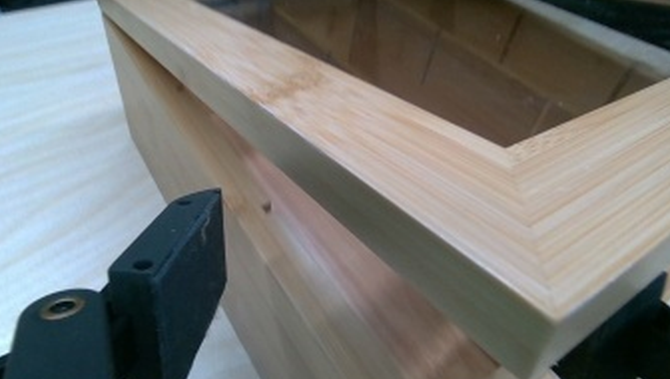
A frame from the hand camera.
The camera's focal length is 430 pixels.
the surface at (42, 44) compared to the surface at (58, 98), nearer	the surface at (58, 98)
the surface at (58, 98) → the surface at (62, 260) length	0.137 metres
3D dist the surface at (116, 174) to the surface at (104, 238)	0.045 metres
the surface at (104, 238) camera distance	0.202 metres
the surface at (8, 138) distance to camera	0.244 metres
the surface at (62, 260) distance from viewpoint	0.191 metres
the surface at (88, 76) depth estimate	0.298 metres
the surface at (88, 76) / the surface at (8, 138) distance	0.075 metres
